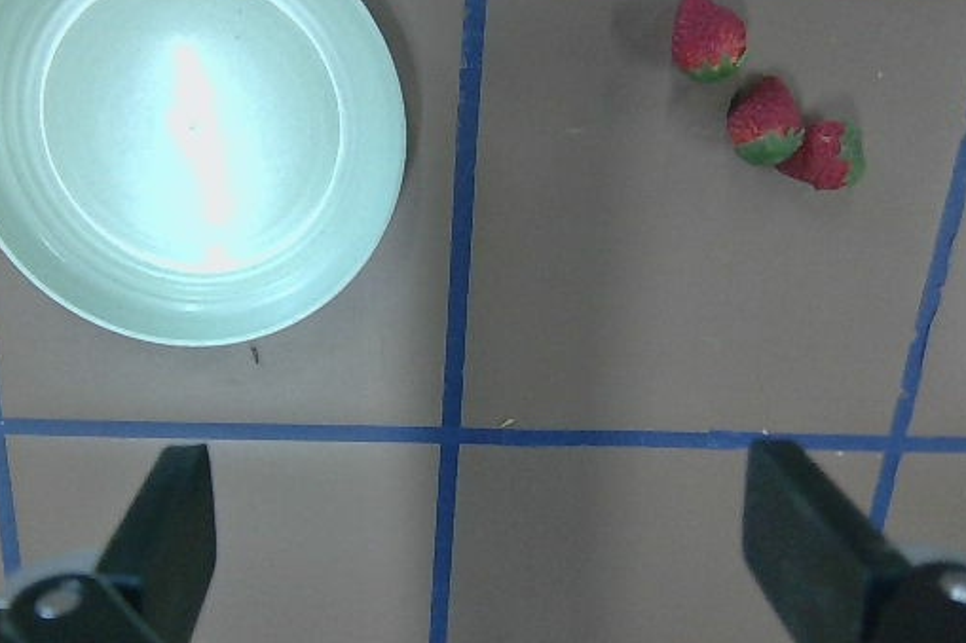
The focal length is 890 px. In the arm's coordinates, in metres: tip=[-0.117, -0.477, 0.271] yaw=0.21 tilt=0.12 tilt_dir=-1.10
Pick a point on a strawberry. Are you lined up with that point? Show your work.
Strawberry: pixel (708, 31)
Going straight down, the gripper lands at: (432, 147)
Offset right in the picture: about 0.118 m
Offset up in the picture: about 0.053 m
Picture right, in the arm's axes = (cos(yaw), sin(yaw)) = (cos(0.21), sin(0.21)) = (0.978, 0.208)
Picture up, in the arm's axes = (-sin(yaw), cos(yaw)) = (-0.208, 0.978)
Move = offset right * picture right + offset up * picture up = 0.118 * (0.978, 0.208) + 0.053 * (-0.208, 0.978) = (0.104, 0.076) m
Target = tip + move = (-0.117, -0.477) + (0.104, 0.076) = (-0.013, -0.401) m
Length of the move = sqrt(0.104^2 + 0.076^2) = 0.129 m
Lined up (within 0.02 m)? 0.129 >= 0.02, so no
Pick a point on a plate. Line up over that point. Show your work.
Plate: pixel (181, 126)
Going straight down, the gripper lands at: (432, 147)
Offset right in the picture: about -0.114 m
Offset up in the picture: about 0.014 m
Picture right, in the arm's axes = (cos(yaw), sin(yaw)) = (cos(0.21), sin(0.21)) = (0.978, 0.208)
Picture up, in the arm's axes = (-sin(yaw), cos(yaw)) = (-0.208, 0.978)
Move = offset right * picture right + offset up * picture up = -0.114 * (0.978, 0.208) + 0.014 * (-0.208, 0.978) = (-0.114, -0.010) m
Target = tip + move = (-0.117, -0.477) + (-0.114, -0.010) = (-0.231, -0.487) m
Length of the move = sqrt((-0.114)^2 + (-0.010)^2) = 0.114 m
Already lined up (within 0.02 m)? 0.114 >= 0.02, so no
